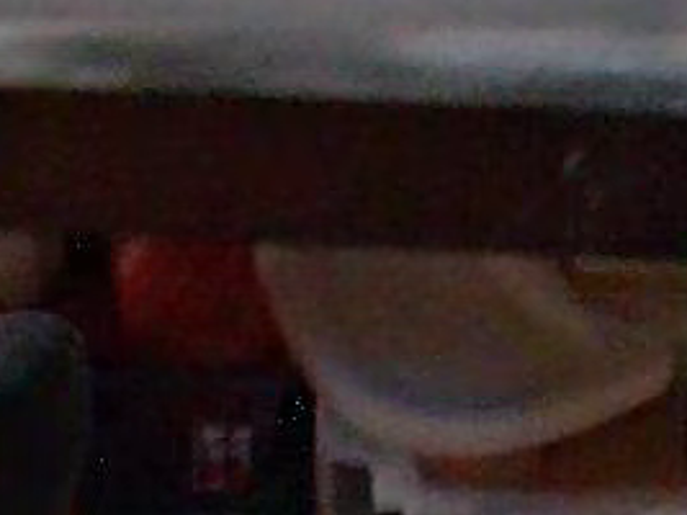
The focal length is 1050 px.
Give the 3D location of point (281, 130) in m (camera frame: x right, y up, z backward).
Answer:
(-0.019, 0.039, -0.332)

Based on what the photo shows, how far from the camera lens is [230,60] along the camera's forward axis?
312 millimetres

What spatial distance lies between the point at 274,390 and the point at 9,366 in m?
0.841

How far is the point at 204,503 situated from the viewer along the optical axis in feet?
3.272

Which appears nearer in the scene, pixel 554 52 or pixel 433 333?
pixel 554 52

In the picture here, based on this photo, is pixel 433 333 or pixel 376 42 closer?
pixel 376 42

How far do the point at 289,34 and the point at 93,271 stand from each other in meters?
0.625

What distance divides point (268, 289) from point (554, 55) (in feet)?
1.873

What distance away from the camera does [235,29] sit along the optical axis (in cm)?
31.3

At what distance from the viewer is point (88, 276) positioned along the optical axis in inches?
35.42

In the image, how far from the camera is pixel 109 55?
0.310 m

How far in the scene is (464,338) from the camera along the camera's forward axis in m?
0.838

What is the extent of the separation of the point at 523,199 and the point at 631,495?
47.1 centimetres

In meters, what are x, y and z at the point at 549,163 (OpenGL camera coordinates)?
(0.067, 0.030, -0.346)

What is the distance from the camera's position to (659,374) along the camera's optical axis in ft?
2.687

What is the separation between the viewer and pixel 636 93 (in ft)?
1.056

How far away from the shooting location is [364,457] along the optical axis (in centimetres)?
76.6

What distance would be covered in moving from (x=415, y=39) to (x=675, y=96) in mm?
81

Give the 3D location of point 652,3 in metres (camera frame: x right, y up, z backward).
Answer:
(0.103, 0.084, -0.360)

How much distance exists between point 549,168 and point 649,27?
5.4cm
